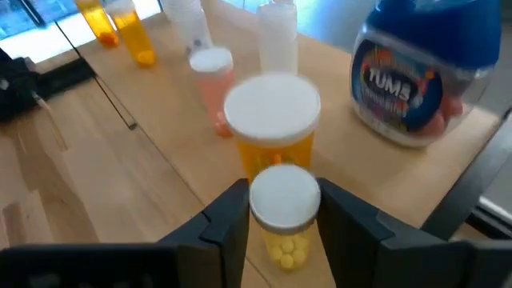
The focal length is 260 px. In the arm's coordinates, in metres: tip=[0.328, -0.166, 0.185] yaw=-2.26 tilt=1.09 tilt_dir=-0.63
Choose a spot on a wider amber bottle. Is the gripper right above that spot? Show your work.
Wider amber bottle: pixel (274, 122)
Where the gripper would land: (286, 187)
Gap right in the image ~ -0.004 m
Gap up in the image ~ 0.022 m
Image right, in the arm's axes = (cos(yaw), sin(yaw)) = (cos(-2.26), sin(-2.26)) = (-0.636, -0.772)
Image up, in the arm's axes = (-sin(yaw), cos(yaw)) = (0.772, -0.636)
Move = gap right * image right + gap up * image up = -0.004 * (-0.636, -0.772) + 0.022 * (0.772, -0.636) = (0.020, -0.011) m
Goal = tip + move = (0.328, -0.166) + (0.020, -0.011) = (0.348, -0.177) m
Distance to move = sqrt(0.020**2 + (-0.011)**2) = 0.023 m
Lined up (within 0.02 m)? 0.023 >= 0.02, so no
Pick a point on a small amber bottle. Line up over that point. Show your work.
Small amber bottle: pixel (282, 215)
Where the gripper would land: (286, 187)
Gap right in the image ~ -0.002 m
Gap up in the image ~ -0.018 m
Image right, in the arm's axes = (cos(yaw), sin(yaw)) = (cos(-2.26), sin(-2.26)) = (-0.636, -0.772)
Image up, in the arm's axes = (-sin(yaw), cos(yaw)) = (0.772, -0.636)
Move = gap right * image right + gap up * image up = -0.002 * (-0.636, -0.772) + (-0.018) * (0.772, -0.636) = (-0.013, 0.013) m
Goal = tip + move = (0.328, -0.166) + (-0.013, 0.013) = (0.315, -0.153) m
Distance to move = sqrt((-0.013)**2 + 0.013**2) = 0.018 m
Lined up before moving (within 0.02 m)? 0.018 < 0.02, so yes
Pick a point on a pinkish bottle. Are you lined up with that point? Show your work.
Pinkish bottle: pixel (214, 83)
Where the gripper would land: (286, 187)
Gap right in the image ~ -0.039 m
Gap up in the image ~ 0.074 m
Image right, in the arm's axes = (cos(yaw), sin(yaw)) = (cos(-2.26), sin(-2.26)) = (-0.636, -0.772)
Image up, in the arm's axes = (-sin(yaw), cos(yaw)) = (0.772, -0.636)
Move = gap right * image right + gap up * image up = -0.039 * (-0.636, -0.772) + 0.074 * (0.772, -0.636) = (0.082, -0.017) m
Goal = tip + move = (0.328, -0.166) + (0.082, -0.017) = (0.410, -0.183) m
Distance to move = sqrt(0.082**2 + (-0.017)**2) = 0.084 m
Lined up (within 0.02 m)? 0.084 >= 0.02, so no
